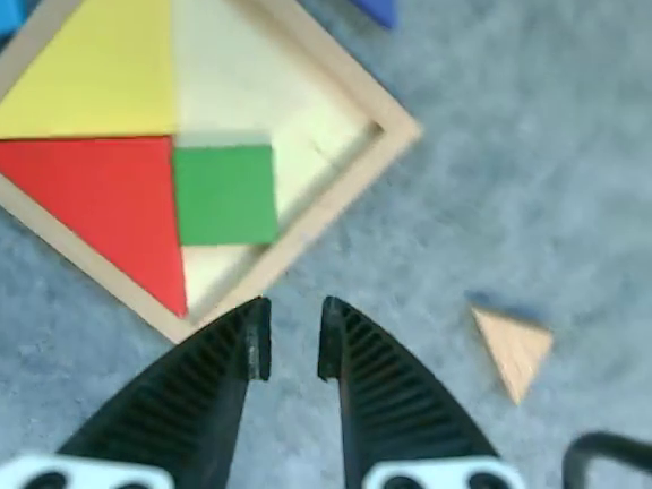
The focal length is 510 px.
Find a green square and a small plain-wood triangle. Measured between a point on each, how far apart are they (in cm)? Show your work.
Green square: at (225, 195), depth ≈ 17.8 cm
Small plain-wood triangle: at (513, 348), depth ≈ 19.6 cm
Offset in the image plane ≈ 12.2 cm
Depth offset = 19.6 - 17.8 = 1.8 cm
Distance = sqrt(offset in the image plane^2 + depth offset^2) = sqrt(12.2^2 + 1.8^2) = 12.3 cm
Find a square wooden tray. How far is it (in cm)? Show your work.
Location: (394, 131)
Edge pixels: (41, 1), (297, 257)
Size in pixels = sqrt((297 - 41)^2 + (257 - 1)^2) = 362 px
Physical size ≈ 11.9 cm
Depth = focal length * physical size / size in pixels = 510 * 11.9 / 362 = 16.8 cm
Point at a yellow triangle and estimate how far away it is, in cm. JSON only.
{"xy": [97, 58], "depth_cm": 16.8}
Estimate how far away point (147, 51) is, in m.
0.168
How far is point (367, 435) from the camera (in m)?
0.084
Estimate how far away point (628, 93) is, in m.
0.184
